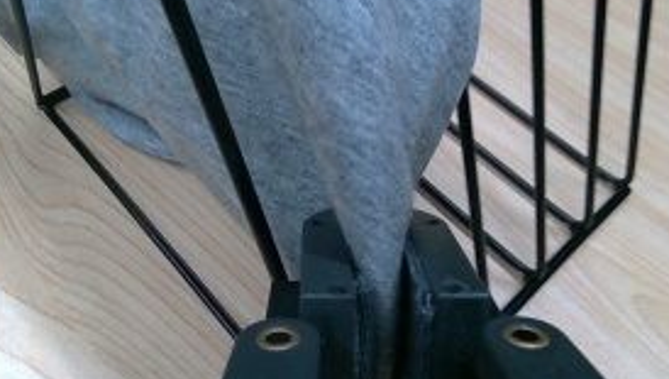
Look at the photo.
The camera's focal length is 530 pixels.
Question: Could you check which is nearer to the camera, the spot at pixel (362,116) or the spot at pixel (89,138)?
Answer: spot at pixel (362,116)

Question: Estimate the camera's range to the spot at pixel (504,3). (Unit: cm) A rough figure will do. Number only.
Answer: 29

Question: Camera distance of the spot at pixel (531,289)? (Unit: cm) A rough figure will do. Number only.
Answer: 19

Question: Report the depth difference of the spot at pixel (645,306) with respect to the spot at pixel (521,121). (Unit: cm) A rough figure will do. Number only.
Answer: -5

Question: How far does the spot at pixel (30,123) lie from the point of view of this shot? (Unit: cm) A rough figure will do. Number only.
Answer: 22

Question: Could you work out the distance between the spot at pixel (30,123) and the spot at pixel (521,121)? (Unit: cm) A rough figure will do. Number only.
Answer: 21

